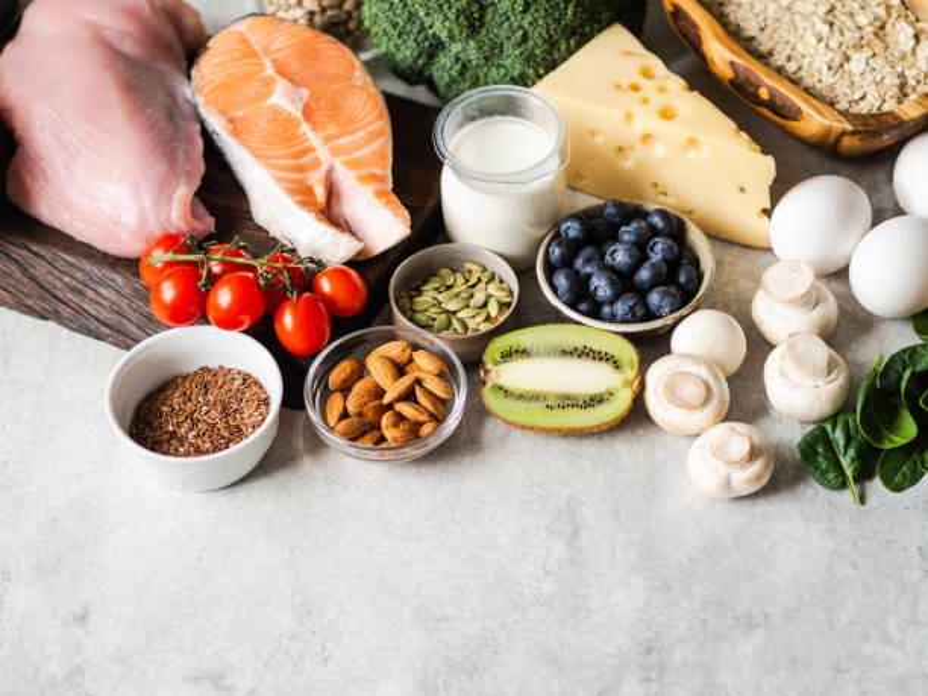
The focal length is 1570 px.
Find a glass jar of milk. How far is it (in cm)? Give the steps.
Location: (502, 170)
Endpoints: (498, 85), (514, 267)
Apparent span = sqrt((514 - 498)^2 + (267 - 85)^2) = 183 px
Actual span ≈ 8.7 cm
Distance from the camera = focal length * actual span / apparent span = 1570 * 8.7 / 183 = 74.6 cm
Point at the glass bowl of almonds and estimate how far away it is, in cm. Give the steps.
Location: (385, 393)
Endpoints: (305, 401), (466, 385)
Apparent span = sqrt((466 - 305)^2 + (401 - 385)^2) = 162 px
Actual span ≈ 7.3 cm
Distance from the camera = focal length * actual span / apparent span = 1570 * 7.3 / 162 = 70.7 cm
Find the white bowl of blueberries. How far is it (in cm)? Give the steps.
Location: (625, 267)
Endpoints: (536, 264), (714, 270)
Apparent span = sqrt((714 - 536)^2 + (270 - 264)^2) = 178 px
Actual span ≈ 8.3 cm
Distance from the camera = focal length * actual span / apparent span = 1570 * 8.3 / 178 = 73.2 cm
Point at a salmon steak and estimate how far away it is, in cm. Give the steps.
Location: (302, 137)
Endpoints: (232, 25), (375, 252)
Apparent span = sqrt((375 - 232)^2 + (252 - 25)^2) = 268 px
Actual span ≈ 13.1 cm
Distance from the camera = focal length * actual span / apparent span = 1570 * 13.1 / 268 = 76.7 cm
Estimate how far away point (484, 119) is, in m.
0.762
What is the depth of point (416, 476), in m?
0.708
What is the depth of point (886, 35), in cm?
78.5
